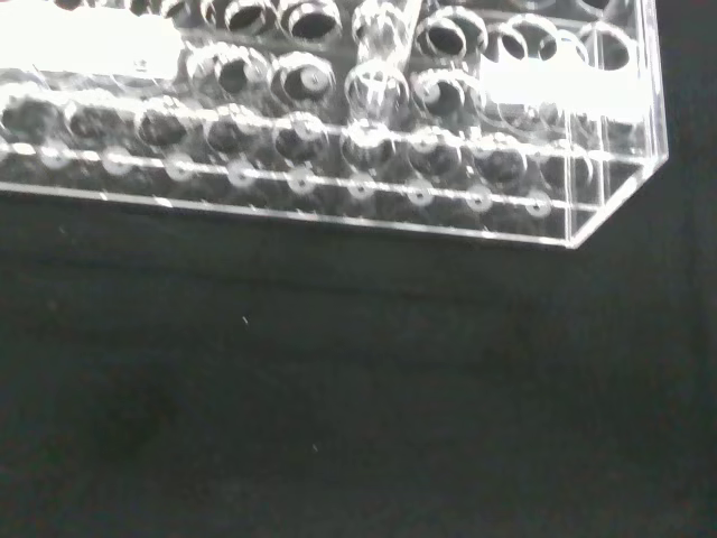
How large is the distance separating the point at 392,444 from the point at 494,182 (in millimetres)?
101

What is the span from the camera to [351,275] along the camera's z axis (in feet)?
0.869

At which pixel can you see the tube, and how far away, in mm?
(382, 50), 224 mm

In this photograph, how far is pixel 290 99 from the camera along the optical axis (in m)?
0.228

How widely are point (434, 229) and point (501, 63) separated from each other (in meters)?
0.069

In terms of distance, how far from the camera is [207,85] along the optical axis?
0.752 feet

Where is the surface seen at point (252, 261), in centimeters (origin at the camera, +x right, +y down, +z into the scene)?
(-4.2, -0.3, 26.3)

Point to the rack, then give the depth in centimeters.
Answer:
(336, 146), 24.4 centimeters

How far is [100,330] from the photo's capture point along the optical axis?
0.249 m

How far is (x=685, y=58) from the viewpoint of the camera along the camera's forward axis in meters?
0.315

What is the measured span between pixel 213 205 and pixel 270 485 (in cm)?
10.8

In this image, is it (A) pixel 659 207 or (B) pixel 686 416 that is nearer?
(B) pixel 686 416

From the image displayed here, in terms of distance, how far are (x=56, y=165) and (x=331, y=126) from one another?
0.123 m

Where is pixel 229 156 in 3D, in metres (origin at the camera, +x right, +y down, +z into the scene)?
(-0.047, -0.040, 0.242)

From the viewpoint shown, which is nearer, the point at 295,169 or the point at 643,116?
the point at 643,116

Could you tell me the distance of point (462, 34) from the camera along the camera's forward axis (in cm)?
24.2

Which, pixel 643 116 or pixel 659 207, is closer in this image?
pixel 643 116

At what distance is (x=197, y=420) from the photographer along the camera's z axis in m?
0.241

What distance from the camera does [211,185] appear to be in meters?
0.271
